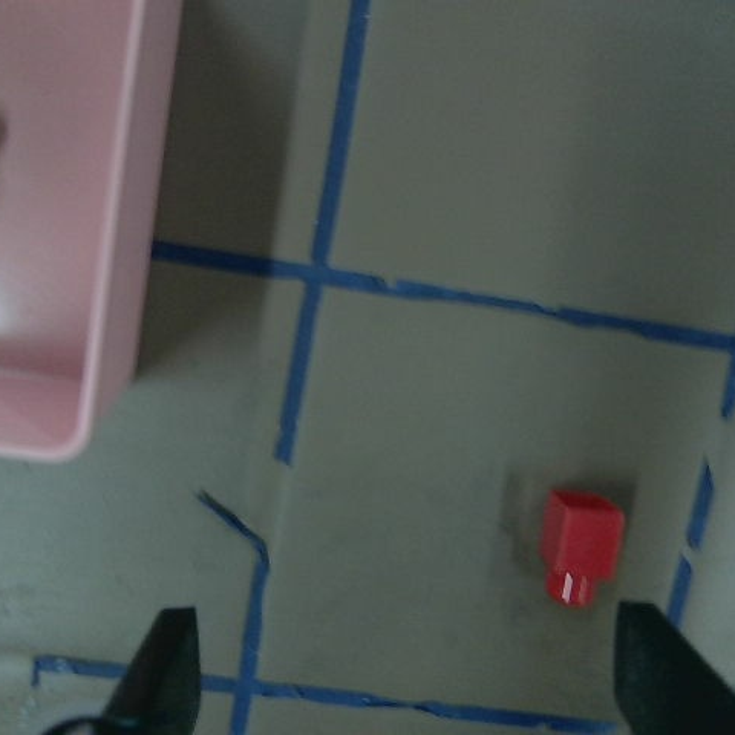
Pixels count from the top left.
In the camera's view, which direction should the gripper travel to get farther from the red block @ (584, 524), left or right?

Left

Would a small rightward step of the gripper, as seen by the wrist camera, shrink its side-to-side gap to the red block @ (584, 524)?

Yes

